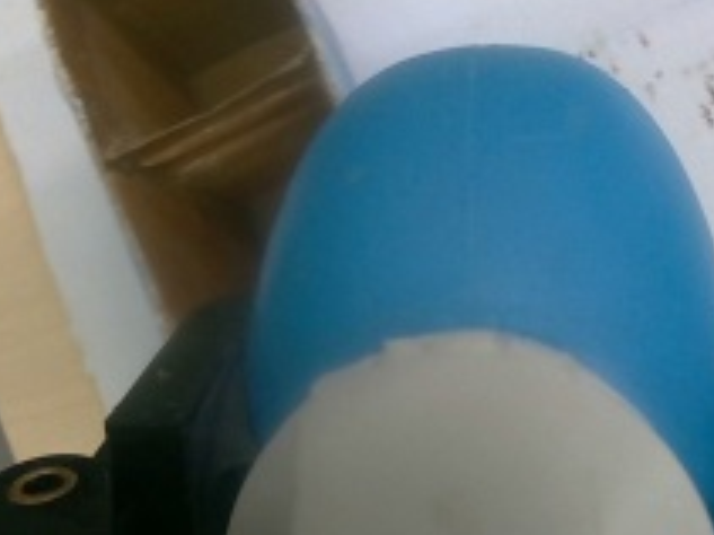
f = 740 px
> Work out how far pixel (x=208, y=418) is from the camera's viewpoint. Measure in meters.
Maybe 0.081 m.
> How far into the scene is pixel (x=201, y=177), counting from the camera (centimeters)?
Roughly 38.6 cm from the viewpoint.
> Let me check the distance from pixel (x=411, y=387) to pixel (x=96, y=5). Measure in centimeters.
roughly 35.7 cm
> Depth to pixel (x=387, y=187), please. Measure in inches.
Its depth is about 3.3 in.
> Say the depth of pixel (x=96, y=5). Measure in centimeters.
Close to 36.7 cm.
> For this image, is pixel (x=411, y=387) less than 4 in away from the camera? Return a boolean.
True
